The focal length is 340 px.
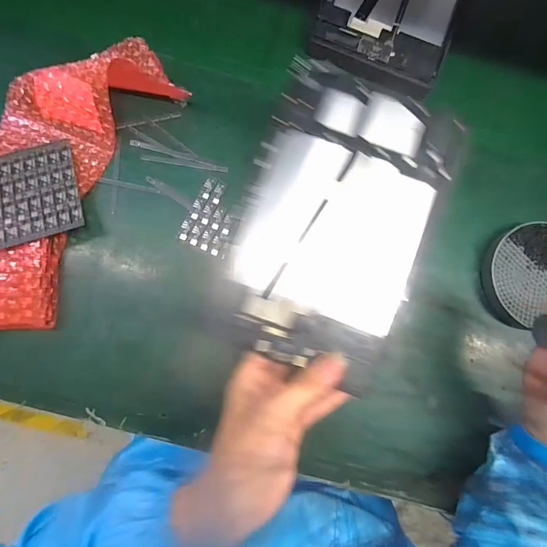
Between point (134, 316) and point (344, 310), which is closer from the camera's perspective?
point (344, 310)

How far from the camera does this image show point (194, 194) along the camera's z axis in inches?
14.09

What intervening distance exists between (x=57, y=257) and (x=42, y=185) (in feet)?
0.245

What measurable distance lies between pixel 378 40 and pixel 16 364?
20.11 inches

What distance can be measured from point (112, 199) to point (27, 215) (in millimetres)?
77

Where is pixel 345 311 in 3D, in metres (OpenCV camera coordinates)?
(0.059, 0.030, 0.276)

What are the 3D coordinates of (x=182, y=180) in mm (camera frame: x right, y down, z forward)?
(-97, -100, 360)

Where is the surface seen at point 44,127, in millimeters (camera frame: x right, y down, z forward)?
(-243, -156, 358)

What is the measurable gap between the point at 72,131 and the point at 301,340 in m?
0.322

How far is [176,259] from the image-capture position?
13.89 inches

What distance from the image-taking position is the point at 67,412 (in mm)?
333

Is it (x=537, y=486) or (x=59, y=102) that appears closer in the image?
(x=537, y=486)

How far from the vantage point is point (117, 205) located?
0.356 metres

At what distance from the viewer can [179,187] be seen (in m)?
0.359

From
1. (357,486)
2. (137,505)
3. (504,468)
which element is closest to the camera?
(137,505)

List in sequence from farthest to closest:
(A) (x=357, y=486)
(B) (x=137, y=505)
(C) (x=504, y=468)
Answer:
(A) (x=357, y=486), (C) (x=504, y=468), (B) (x=137, y=505)

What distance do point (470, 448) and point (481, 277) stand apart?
17.0cm

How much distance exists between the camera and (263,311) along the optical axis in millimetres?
271

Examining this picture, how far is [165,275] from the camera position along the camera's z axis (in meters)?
0.352

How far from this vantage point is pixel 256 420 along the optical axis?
9.61 inches

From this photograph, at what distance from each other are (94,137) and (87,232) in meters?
0.100

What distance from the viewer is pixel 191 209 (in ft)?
1.169
